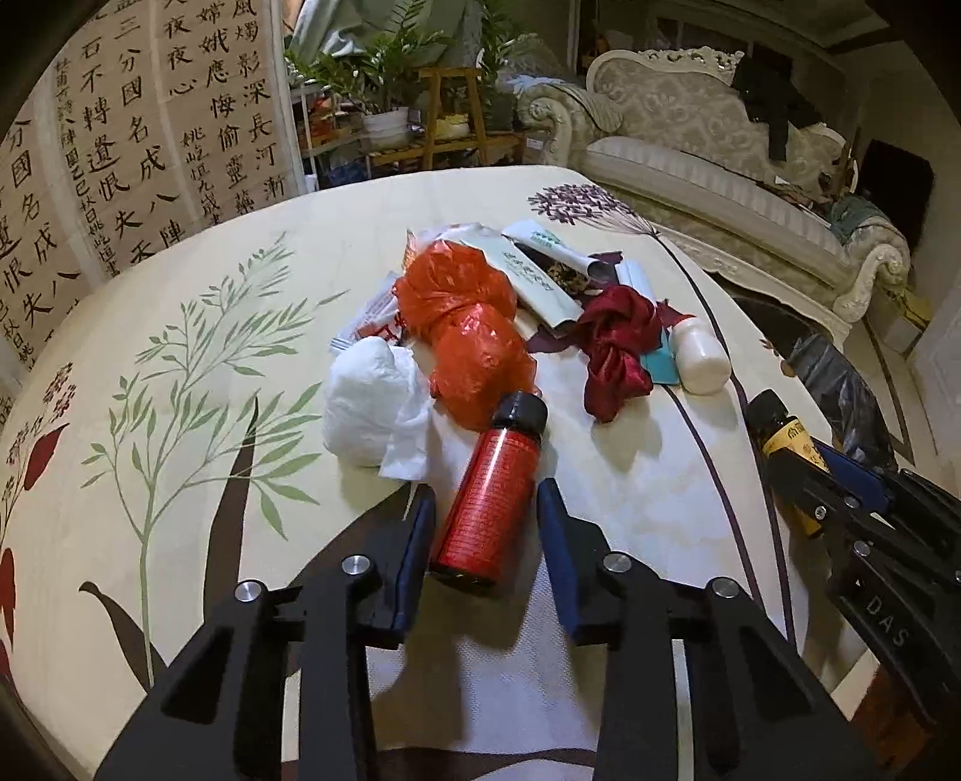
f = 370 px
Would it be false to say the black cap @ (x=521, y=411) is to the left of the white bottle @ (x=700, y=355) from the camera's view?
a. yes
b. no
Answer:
b
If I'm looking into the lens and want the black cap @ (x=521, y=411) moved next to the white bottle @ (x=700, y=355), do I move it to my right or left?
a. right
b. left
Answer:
b
